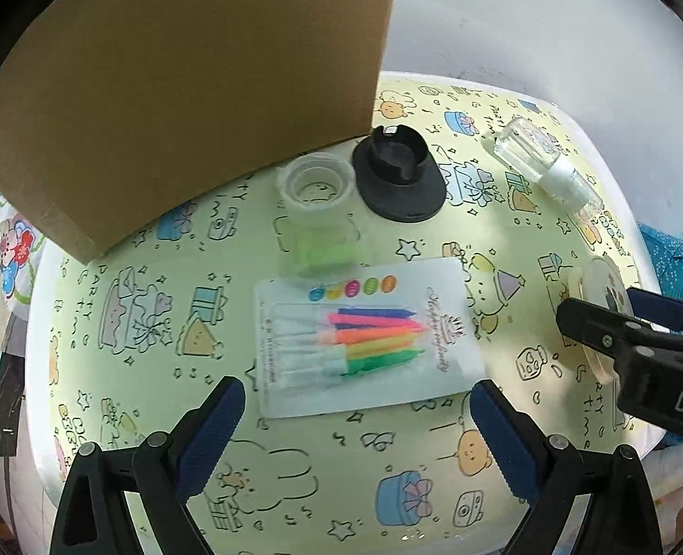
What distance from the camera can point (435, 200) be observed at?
0.543 ft

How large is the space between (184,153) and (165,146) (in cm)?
1.4

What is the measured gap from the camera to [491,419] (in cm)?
8.3

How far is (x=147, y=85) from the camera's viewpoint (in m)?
0.088

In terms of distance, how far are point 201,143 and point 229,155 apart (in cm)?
2.0

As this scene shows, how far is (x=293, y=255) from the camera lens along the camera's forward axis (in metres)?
0.151

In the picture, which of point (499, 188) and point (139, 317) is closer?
point (139, 317)

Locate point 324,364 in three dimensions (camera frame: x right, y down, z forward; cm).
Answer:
(-0.8, 4.1, 13.2)

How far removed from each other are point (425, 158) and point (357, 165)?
4.3 cm

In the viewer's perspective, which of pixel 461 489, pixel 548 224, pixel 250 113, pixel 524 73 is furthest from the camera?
pixel 524 73

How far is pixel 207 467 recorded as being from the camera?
69 millimetres

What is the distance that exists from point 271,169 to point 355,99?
0.233 feet

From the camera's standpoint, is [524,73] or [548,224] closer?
[548,224]

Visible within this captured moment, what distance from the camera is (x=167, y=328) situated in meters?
0.135

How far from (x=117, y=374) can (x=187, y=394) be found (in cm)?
5.5

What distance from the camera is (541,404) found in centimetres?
12.4

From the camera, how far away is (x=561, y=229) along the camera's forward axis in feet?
0.541

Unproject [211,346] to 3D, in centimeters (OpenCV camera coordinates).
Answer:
(-6.8, 3.5, 13.4)

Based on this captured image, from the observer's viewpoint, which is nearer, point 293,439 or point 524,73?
point 293,439

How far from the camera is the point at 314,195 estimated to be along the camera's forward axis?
0.165 meters

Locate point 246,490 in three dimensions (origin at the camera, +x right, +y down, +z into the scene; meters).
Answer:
(-0.048, 0.104, 0.106)

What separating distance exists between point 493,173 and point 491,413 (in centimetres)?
17.0

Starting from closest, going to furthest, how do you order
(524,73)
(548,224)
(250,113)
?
(250,113) < (548,224) < (524,73)
